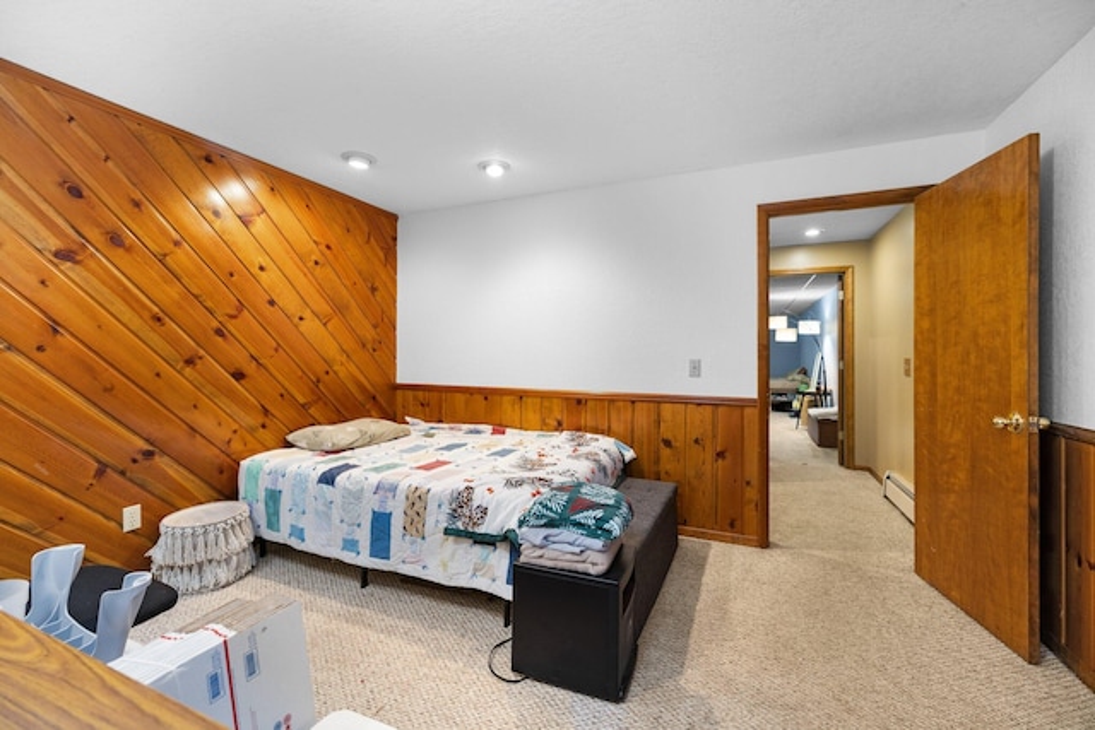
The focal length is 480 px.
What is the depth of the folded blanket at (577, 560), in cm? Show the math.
Edge pixels: (518, 559), (617, 555)
True size: about 36.4 cm
Size in the image = sqrt((617 - 518)^2 + (559 - 555)^2) = 99 px
Depth = focal length * true size / size in the image = 480 * 36.4 / 99 = 176.5 cm
